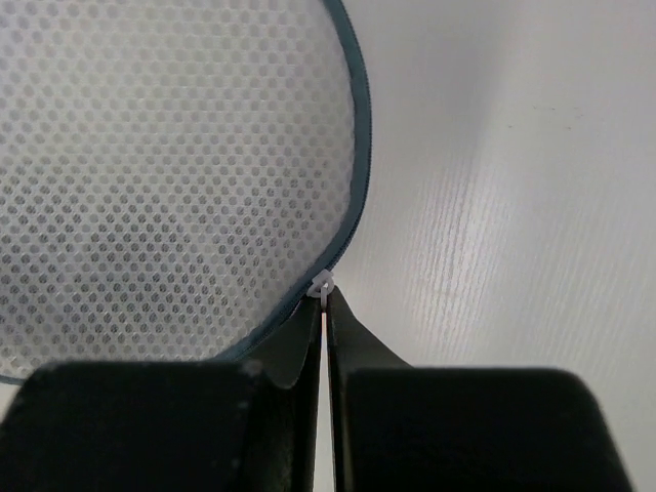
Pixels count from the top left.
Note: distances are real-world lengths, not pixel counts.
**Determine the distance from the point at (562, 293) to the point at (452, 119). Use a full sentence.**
A straight line from the point at (562, 293) to the point at (452, 119) would be 0.117 metres long.

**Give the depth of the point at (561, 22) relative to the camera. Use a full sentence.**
The camera is separated from the point at (561, 22) by 0.201 metres.

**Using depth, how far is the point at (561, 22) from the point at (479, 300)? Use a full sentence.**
distance from the point at (561, 22) to the point at (479, 300) is roughly 0.152 metres

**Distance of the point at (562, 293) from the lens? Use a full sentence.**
The point at (562, 293) appears at a camera distance of 0.228 metres.

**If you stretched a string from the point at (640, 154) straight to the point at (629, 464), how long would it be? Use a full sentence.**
The segment joining the point at (640, 154) and the point at (629, 464) has a length of 0.189 metres.

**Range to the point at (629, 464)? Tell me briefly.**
The point at (629, 464) is at a depth of 0.246 metres.

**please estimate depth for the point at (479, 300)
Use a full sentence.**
The point at (479, 300) appears at a camera distance of 0.233 metres.

